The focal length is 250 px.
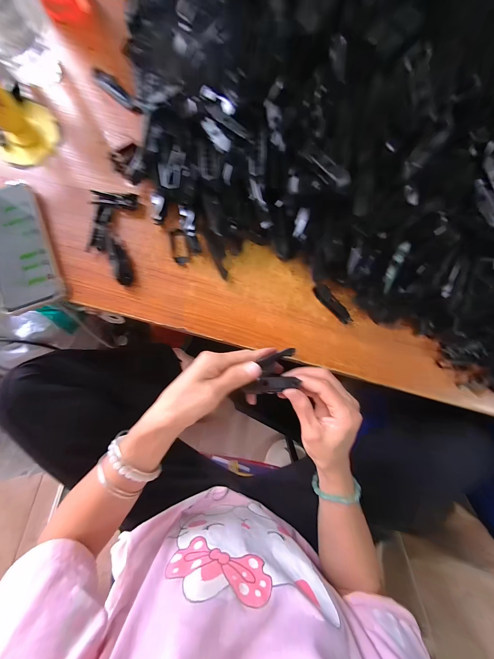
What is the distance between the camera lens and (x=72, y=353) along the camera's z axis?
0.339 m

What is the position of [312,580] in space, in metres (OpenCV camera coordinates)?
(0.068, 0.263, 0.257)

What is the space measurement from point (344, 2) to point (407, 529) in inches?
45.74

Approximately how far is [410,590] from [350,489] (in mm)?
641

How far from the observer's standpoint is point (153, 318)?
32.9cm

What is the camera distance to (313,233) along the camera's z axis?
30.3 centimetres

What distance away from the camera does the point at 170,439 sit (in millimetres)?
263

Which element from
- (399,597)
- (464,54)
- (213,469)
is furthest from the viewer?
(399,597)

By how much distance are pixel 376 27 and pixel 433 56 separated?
2.47 inches

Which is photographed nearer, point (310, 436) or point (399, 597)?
point (310, 436)

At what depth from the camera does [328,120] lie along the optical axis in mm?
266

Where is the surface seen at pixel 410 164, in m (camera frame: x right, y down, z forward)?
(0.179, -0.180, 0.268)

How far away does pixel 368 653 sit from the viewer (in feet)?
0.704

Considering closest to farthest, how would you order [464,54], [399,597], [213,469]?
[464,54], [213,469], [399,597]

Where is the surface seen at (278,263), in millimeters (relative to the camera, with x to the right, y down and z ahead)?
(44, -92, 342)

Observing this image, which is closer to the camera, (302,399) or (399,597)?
(302,399)

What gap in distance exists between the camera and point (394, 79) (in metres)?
0.253

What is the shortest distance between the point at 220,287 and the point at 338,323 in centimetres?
16.8

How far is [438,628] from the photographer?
25.36 inches

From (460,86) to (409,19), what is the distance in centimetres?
8.1

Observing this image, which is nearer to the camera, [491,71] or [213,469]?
[491,71]

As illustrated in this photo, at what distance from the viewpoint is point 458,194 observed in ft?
0.864

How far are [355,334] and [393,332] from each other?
5.1 centimetres
